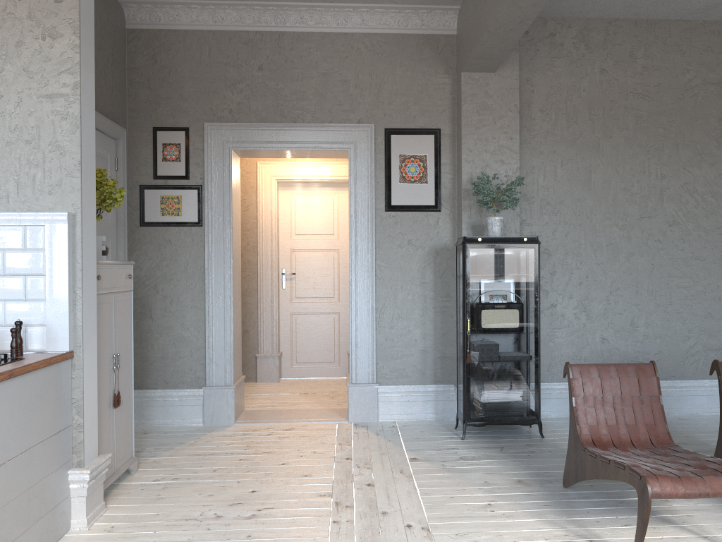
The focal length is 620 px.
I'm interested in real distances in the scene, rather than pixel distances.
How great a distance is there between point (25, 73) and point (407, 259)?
2.95 metres

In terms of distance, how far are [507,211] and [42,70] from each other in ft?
10.8

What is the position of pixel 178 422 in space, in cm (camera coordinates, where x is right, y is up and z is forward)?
(-166, -120, 496)

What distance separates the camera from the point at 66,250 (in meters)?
2.96

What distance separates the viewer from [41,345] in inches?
116

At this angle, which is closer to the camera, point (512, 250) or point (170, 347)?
point (512, 250)

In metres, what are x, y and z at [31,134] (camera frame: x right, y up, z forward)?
(-1.71, 0.65, 2.99)

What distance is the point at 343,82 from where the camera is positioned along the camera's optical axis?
16.6ft

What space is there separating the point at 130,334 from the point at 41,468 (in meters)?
1.19

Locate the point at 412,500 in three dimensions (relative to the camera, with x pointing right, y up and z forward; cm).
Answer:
(13, -122, 333)

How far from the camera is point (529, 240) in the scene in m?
4.53

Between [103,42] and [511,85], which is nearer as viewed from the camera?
[103,42]

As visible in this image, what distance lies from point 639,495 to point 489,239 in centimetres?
226

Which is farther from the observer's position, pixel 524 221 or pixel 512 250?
pixel 524 221

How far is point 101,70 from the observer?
444cm

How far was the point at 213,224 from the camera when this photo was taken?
16.3ft

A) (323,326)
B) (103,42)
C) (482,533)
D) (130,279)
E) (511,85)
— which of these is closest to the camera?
(482,533)

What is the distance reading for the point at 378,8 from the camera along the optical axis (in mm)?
4922

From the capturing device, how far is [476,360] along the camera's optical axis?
450 cm

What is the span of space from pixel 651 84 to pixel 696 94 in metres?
0.40

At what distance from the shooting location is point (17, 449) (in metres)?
2.51

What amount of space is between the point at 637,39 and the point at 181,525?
16.1ft

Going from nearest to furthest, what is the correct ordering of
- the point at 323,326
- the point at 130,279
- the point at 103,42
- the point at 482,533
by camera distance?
the point at 482,533 < the point at 130,279 < the point at 103,42 < the point at 323,326
